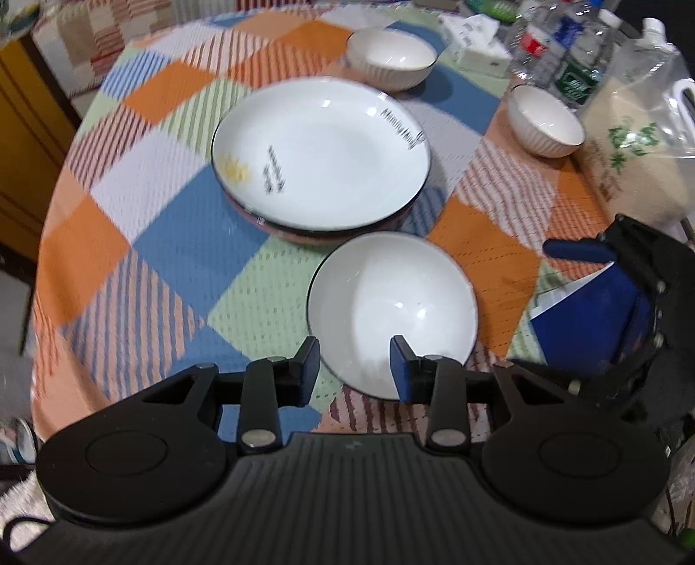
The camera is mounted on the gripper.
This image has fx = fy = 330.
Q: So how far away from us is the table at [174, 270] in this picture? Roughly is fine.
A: 27 cm
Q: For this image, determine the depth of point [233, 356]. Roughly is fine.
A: 25 cm
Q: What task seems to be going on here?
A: handling dishes on a table
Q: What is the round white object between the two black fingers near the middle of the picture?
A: a white bowl or dish
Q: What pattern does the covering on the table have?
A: patchwork of coloured diamonds, some striped
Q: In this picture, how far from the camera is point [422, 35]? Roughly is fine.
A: 49 cm
